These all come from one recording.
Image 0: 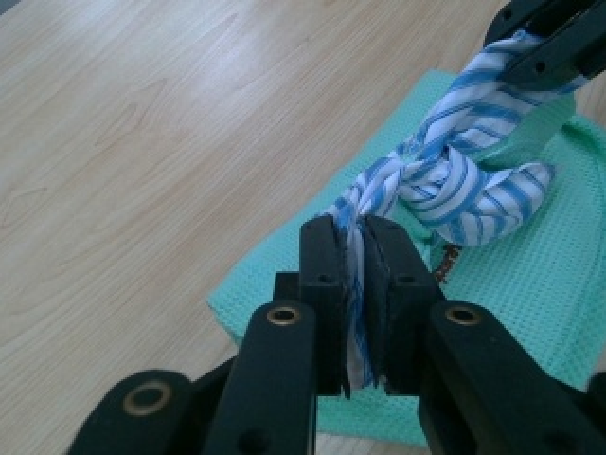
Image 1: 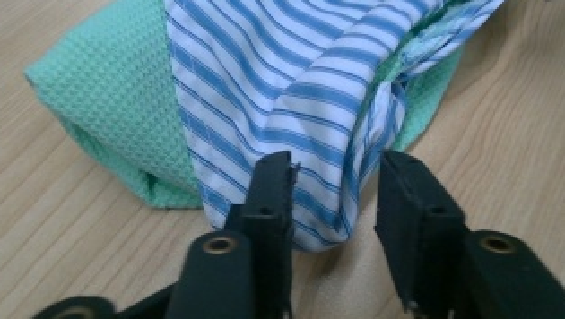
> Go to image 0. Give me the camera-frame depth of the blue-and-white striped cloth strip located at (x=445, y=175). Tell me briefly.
Around 10.5 cm.
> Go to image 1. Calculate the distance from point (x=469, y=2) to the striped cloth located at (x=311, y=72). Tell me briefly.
That's roughly 6.1 cm.
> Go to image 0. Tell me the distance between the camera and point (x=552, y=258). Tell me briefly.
The depth is 16.9 cm.
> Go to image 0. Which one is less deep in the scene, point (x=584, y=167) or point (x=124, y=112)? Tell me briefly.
Point (x=584, y=167) is the nearer one.
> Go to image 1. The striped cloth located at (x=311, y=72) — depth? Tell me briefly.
Close to 11.8 cm.
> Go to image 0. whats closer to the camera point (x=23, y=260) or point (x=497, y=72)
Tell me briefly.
Point (x=497, y=72), I think.
